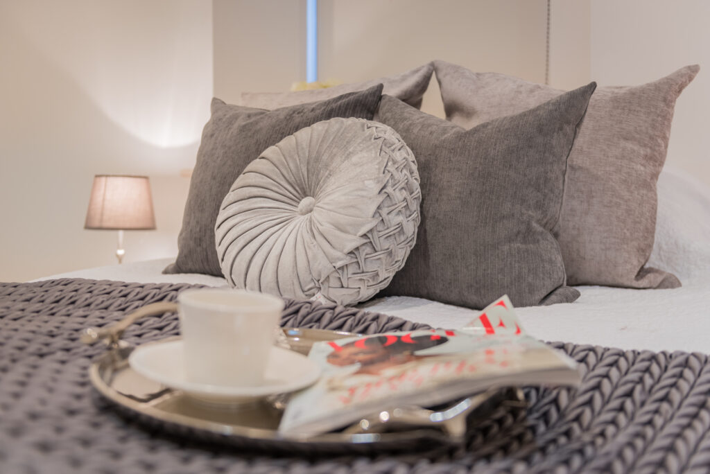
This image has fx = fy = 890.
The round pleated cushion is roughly 36.3 cm across.
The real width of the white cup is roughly 7.9 cm.
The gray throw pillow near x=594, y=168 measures 41.4 cm across.
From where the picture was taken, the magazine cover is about 70.8 cm away.
